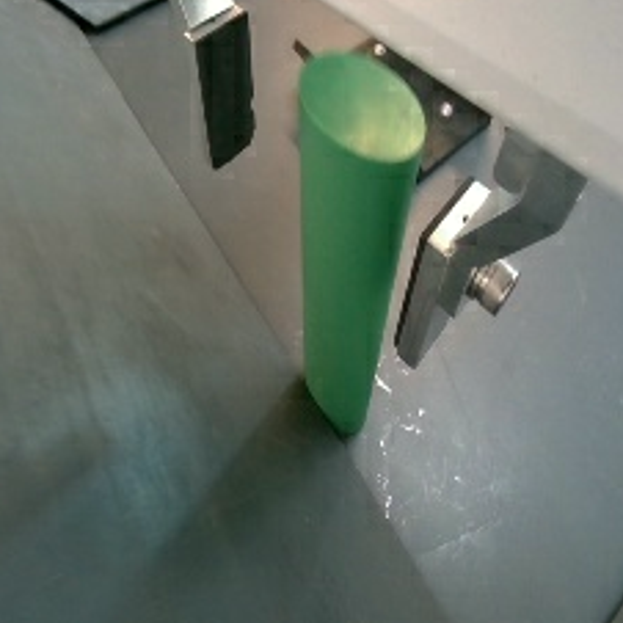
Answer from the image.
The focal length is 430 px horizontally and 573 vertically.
the spot at pixel (150, 522) distance from viewpoint:
132 mm
point-to-point distance the spot at pixel (241, 337)–the spot at pixel (447, 436):
121 mm
range the spot at pixel (150, 522) to the spot at pixel (238, 572):
32 mm
camera range to the spot at pixel (241, 337):
230 mm
the spot at pixel (447, 436) depth beyond the spot at pixel (271, 478):
62 mm
depth reading for the spot at pixel (188, 580):
129 mm
the spot at pixel (238, 572) camera range:
142 mm
range the spot at pixel (494, 417) to the spot at pixel (188, 580):
183 mm
